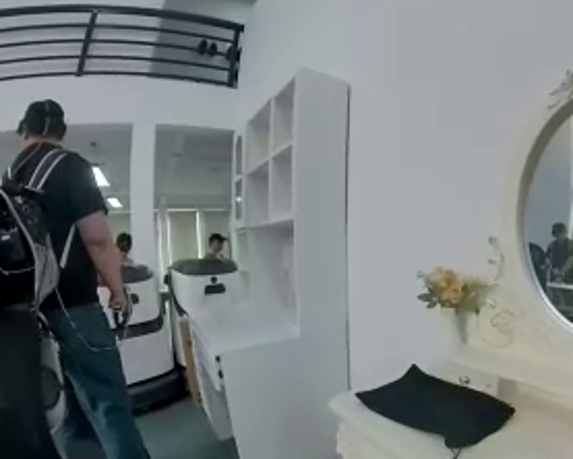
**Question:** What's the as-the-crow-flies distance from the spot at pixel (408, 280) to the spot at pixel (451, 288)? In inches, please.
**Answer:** From the spot at pixel (408, 280) to the spot at pixel (451, 288) it is 10.7 in.

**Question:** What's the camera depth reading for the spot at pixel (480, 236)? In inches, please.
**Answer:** From where the picture was taken, the spot at pixel (480, 236) is about 29.6 in away.

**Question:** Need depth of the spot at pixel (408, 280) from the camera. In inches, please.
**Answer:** The depth of the spot at pixel (408, 280) is 39.8 in.

